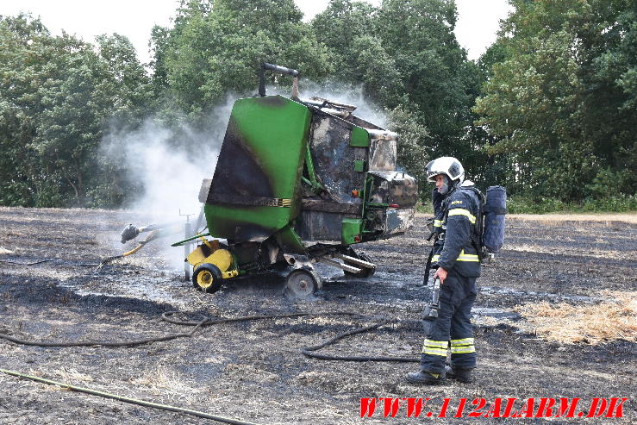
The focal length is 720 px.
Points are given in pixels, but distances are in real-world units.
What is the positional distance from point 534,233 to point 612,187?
40.6 feet

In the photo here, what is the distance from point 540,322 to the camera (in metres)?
8.52

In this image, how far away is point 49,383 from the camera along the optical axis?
561 cm

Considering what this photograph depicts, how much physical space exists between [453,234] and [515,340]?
2.36m

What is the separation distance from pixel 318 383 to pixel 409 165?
29993mm

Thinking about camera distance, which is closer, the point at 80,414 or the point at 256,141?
the point at 80,414

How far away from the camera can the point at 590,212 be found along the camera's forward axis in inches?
1162

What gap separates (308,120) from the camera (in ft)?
31.5

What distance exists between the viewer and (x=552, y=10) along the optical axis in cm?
3312

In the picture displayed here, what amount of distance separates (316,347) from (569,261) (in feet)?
30.1

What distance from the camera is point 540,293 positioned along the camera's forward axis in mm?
10773

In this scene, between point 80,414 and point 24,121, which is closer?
point 80,414

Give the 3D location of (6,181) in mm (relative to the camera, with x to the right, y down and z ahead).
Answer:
(-18415, -1831, 42500)

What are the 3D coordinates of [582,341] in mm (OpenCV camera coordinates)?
(2746, 1346, 7496)

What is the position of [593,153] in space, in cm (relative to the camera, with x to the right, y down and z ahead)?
(1287, -274, 3372)

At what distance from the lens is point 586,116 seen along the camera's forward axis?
3183 centimetres

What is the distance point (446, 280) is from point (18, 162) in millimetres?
40523

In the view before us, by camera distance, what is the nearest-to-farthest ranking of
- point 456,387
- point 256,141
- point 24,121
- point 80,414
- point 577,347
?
1. point 80,414
2. point 456,387
3. point 577,347
4. point 256,141
5. point 24,121

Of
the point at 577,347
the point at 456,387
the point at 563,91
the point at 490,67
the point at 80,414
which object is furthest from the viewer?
the point at 490,67

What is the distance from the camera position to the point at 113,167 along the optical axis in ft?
121

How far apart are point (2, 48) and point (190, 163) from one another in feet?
119

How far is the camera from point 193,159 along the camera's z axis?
1323cm
